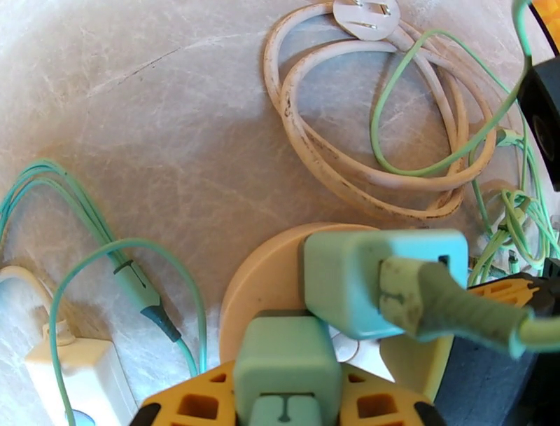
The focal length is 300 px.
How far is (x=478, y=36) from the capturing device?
15.9 centimetres

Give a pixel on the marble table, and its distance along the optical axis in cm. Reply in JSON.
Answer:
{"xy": [140, 141], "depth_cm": 12.1}

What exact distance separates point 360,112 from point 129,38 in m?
0.13

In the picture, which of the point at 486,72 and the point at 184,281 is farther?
the point at 486,72

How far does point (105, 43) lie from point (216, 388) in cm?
17.2

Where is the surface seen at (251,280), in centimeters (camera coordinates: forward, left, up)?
(10.1, 1.1, -1.9)

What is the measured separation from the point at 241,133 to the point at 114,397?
0.14m

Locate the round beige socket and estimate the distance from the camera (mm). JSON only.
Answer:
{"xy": [262, 288], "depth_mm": 101}

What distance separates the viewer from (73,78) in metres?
0.11

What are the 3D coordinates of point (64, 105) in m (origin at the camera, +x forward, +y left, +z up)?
(0.112, 0.116, 0.063)

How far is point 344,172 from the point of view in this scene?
5.30 inches

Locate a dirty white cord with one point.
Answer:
(336, 162)

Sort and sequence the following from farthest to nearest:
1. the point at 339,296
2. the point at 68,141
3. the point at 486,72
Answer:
the point at 486,72, the point at 68,141, the point at 339,296

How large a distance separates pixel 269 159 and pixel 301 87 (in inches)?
1.61

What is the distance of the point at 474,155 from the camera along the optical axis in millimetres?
153

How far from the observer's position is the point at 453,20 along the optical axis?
153 mm

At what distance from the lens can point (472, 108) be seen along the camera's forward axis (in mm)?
155

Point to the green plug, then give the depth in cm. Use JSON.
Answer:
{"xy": [287, 368], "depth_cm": 6.0}

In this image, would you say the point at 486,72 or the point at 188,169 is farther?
the point at 486,72

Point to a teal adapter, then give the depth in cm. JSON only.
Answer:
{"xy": [374, 277], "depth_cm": 6.8}

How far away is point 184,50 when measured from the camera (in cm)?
12.3

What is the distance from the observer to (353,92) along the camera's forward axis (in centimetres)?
13.9
